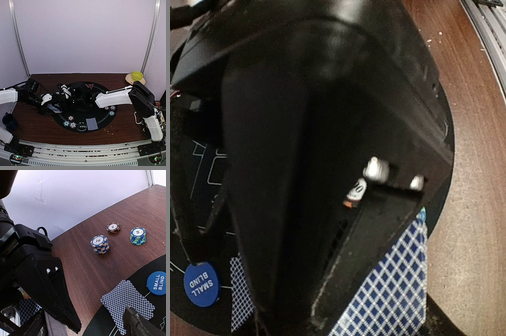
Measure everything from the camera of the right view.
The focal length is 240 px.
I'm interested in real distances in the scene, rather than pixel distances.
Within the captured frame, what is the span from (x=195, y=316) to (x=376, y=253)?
23.5 centimetres

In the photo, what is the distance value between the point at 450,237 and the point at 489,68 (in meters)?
0.239

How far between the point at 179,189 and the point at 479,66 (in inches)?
13.75

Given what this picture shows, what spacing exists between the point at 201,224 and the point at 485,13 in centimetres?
55.6

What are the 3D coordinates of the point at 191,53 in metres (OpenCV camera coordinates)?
(-0.040, -0.032, 0.052)

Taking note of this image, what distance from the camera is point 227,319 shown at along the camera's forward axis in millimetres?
177

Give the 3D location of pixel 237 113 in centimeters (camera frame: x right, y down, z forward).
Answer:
(-1.4, -0.8, 3.1)

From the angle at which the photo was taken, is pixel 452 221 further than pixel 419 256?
Yes

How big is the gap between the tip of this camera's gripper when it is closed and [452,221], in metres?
0.141

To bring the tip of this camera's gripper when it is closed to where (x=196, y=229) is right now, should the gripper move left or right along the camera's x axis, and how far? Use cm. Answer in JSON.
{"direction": "left", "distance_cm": 7.3}

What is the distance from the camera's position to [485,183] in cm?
20.1

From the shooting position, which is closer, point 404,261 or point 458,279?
point 404,261

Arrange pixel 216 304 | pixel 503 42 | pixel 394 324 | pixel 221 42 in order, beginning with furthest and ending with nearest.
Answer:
1. pixel 503 42
2. pixel 216 304
3. pixel 394 324
4. pixel 221 42

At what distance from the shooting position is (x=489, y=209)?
19.1 centimetres

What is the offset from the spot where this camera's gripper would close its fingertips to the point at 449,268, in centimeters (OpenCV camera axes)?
(9.2, 3.1, 8.5)

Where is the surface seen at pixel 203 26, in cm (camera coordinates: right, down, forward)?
(-3.9, -4.1, 5.3)

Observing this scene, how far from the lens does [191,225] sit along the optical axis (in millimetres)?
94

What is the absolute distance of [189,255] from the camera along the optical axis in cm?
9.4

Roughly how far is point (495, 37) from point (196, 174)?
485 millimetres

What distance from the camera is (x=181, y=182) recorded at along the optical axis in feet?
0.295

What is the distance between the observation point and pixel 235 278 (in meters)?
0.190

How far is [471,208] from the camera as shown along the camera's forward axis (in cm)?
19.4

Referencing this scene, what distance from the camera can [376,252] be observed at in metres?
0.062

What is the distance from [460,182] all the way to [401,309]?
0.174m

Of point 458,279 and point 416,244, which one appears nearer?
point 416,244

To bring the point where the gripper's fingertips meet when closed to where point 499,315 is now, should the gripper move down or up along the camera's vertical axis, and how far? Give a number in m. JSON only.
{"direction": "down", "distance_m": 0.078}

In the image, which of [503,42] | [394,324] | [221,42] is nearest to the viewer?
[221,42]
